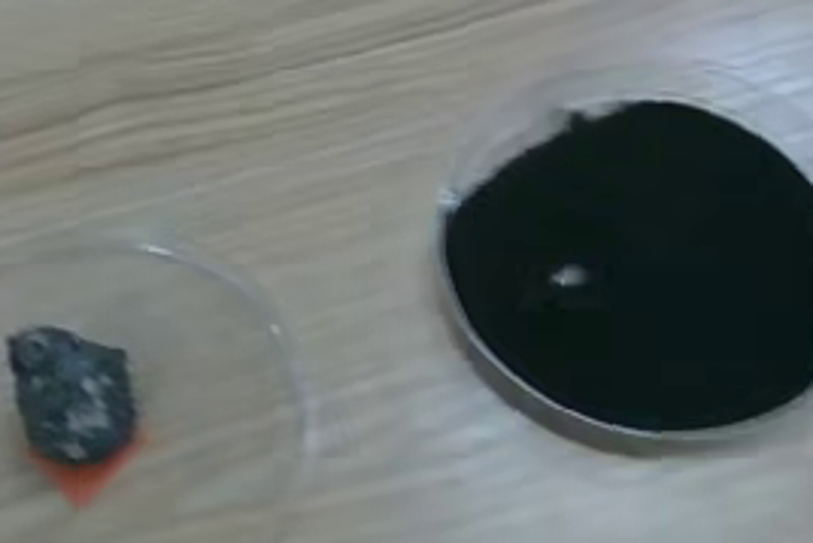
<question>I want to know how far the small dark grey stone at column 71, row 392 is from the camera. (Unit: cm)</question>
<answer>Depth: 23.7 centimetres.</answer>
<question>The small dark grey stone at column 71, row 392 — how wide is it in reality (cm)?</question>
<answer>About 2.4 centimetres.</answer>
